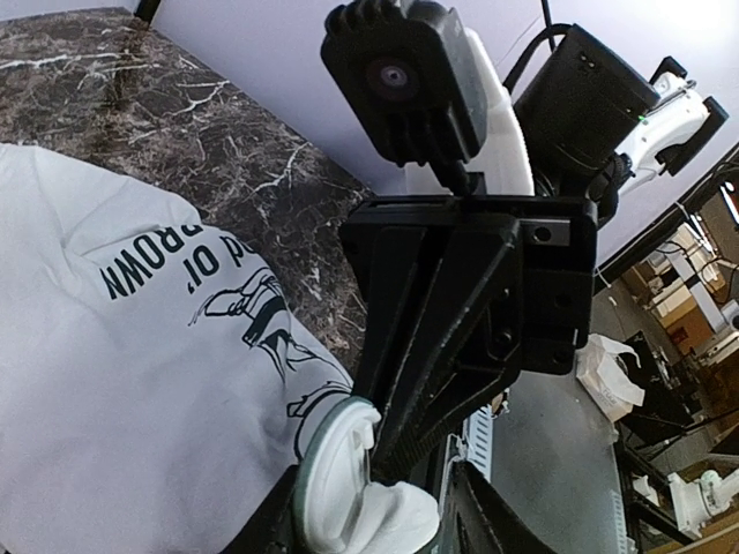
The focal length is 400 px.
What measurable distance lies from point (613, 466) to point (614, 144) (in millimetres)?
680

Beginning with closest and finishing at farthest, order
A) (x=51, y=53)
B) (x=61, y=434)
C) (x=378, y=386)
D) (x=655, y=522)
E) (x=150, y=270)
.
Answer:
1. (x=378, y=386)
2. (x=61, y=434)
3. (x=150, y=270)
4. (x=51, y=53)
5. (x=655, y=522)

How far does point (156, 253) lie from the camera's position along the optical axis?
0.271 metres

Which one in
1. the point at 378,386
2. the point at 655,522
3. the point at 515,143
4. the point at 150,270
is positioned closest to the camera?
the point at 378,386

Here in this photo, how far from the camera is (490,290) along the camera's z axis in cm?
11.4

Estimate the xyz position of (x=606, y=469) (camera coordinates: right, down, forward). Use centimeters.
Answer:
(42.8, 34.1, 54.9)

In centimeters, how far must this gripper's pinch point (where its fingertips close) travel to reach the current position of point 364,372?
3.2

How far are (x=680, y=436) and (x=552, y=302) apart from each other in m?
3.737

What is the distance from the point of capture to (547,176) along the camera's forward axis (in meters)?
0.183

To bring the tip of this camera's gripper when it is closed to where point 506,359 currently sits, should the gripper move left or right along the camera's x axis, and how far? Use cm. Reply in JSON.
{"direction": "right", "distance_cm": 5.0}

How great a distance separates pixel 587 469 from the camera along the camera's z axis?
51.0 centimetres

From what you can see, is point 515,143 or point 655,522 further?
point 655,522

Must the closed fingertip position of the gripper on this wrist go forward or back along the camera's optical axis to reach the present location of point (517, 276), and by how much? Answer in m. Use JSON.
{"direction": "forward", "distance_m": 0.033}

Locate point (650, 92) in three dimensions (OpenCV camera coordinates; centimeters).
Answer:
(12.8, -8.2, 13.2)

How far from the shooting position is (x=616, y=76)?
0.135 meters

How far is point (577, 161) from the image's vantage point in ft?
0.556

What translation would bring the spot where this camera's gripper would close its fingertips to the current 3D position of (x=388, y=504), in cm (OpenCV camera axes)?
(0.4, 0.8, 0.3)

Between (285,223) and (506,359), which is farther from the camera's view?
(285,223)

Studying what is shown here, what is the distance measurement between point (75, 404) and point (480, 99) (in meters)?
0.263

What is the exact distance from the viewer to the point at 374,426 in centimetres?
9.9

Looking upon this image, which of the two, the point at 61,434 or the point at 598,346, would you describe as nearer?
the point at 61,434

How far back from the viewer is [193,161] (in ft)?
1.329

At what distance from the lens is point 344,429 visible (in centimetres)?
8.7

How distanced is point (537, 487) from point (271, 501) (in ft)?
1.521

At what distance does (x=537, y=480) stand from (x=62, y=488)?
0.491 meters

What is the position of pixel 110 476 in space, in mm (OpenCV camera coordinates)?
(-151, 120, 181)

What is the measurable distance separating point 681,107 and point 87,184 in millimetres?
538
